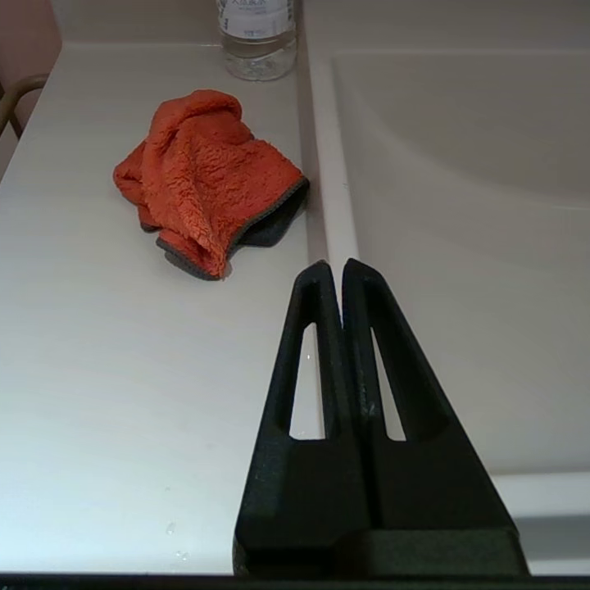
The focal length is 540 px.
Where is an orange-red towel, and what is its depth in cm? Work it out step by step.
Position in the image: (214, 189)
Opposite edges: (152, 122), (261, 245)
Span in the image = √((261 − 152)² + (245 − 122)²) = 164 px
Actual span ≈ 10.0 cm
Depth = focal length × actual span ÷ span in the image = 540 × 10.0 ÷ 164 = 32.9 cm
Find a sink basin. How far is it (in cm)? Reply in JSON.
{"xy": [524, 148], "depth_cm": 44.8}
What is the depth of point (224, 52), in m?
0.477
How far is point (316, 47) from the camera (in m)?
0.410
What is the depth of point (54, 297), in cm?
32.3
